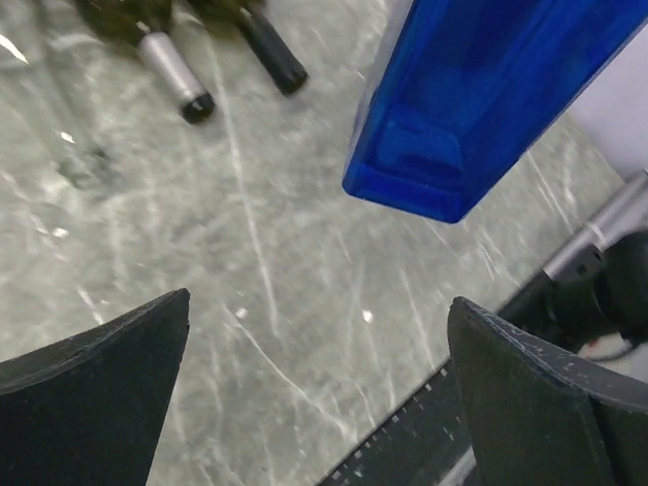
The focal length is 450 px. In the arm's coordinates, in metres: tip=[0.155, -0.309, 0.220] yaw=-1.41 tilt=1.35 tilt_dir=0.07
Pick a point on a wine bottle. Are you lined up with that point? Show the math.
Wine bottle: at (128, 21)
Going straight down, the gripper lands at: (219, 388)
Offset right in the picture ≈ -0.111 m
Offset up in the picture ≈ 0.258 m
Picture right, in the arm's axes = (cos(yaw), sin(yaw)) = (cos(-1.41), sin(-1.41)) = (0.160, -0.987)
Picture up, in the arm's axes = (-sin(yaw), cos(yaw)) = (0.987, 0.160)
Move = offset right × picture right + offset up × picture up = -0.111 × (0.160, -0.987) + 0.258 × (0.987, 0.160) = (0.237, 0.151) m
Target = tip + move = (0.155, -0.309) + (0.237, 0.151) = (0.392, -0.158) m
Length of the move = √(0.237² + 0.151²) = 0.281 m
Lined up (within 0.02 m)? 0.281 ≥ 0.02, so no
